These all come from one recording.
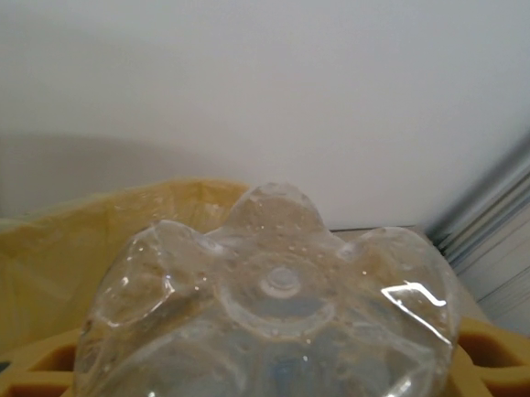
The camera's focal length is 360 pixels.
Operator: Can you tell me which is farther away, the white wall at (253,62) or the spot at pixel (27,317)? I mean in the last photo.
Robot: The white wall at (253,62).
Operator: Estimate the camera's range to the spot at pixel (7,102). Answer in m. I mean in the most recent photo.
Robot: Around 0.359 m.
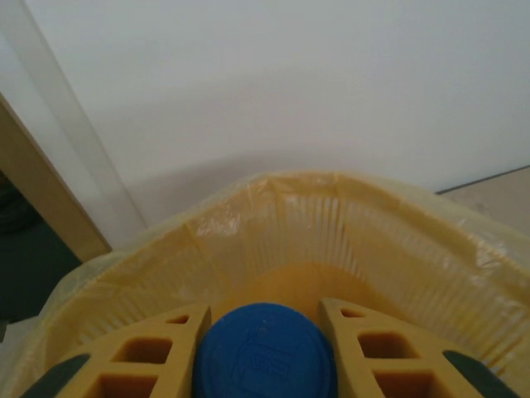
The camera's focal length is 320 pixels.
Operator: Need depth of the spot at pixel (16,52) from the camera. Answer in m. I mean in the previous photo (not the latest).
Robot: Around 0.327 m.
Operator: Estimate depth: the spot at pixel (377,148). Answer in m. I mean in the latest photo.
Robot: Around 0.505 m.
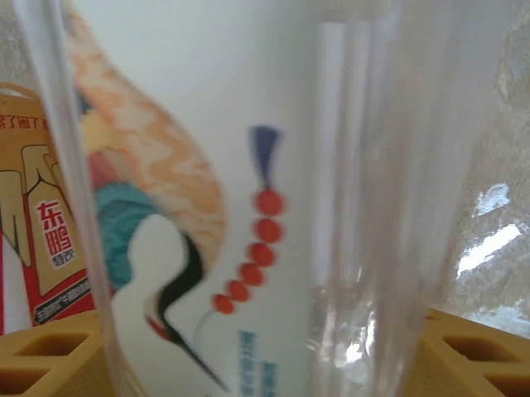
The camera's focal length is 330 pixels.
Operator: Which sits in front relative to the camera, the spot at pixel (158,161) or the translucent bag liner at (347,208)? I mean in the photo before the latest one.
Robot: The translucent bag liner at (347,208).
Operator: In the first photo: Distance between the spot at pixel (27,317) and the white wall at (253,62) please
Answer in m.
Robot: Around 0.330 m.
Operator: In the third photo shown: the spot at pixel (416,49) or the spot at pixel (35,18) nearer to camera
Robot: The spot at pixel (416,49).
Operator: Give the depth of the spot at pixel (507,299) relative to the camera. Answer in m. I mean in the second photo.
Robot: Around 0.172 m.
